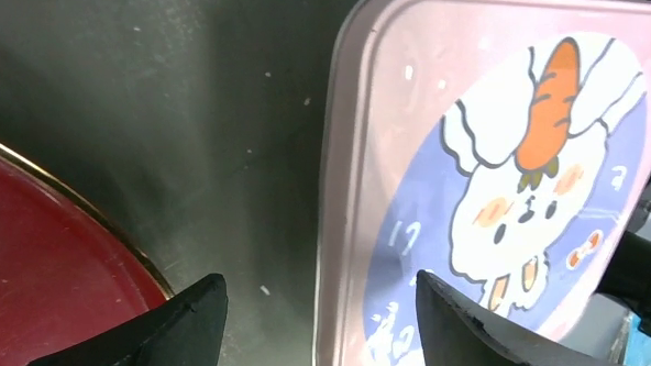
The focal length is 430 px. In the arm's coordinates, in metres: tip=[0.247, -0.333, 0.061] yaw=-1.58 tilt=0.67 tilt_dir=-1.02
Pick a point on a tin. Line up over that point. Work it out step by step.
Tin: at (493, 139)
Spot straight below the gripper: (319, 283)
Offset right in the picture ≈ 0.064 m
Offset up in the picture ≈ 0.044 m
Picture right, in the arm's axes = (cos(yaw), sin(yaw)) = (cos(-1.58), sin(-1.58)) = (-0.009, -1.000)
Picture up, in the arm's axes = (-sin(yaw), cos(yaw)) = (1.000, -0.009)
Move = offset right · picture right + offset up · picture up = 0.064 · (-0.009, -1.000) + 0.044 · (1.000, -0.009) = (0.043, -0.064) m
Goal = tip + move = (0.247, -0.333) + (0.043, -0.064) = (0.290, -0.397) m
Distance to move = √(0.043² + (-0.064)²) = 0.077 m
Lined up already (within 0.02 m)? 0.077 ≥ 0.02, so no
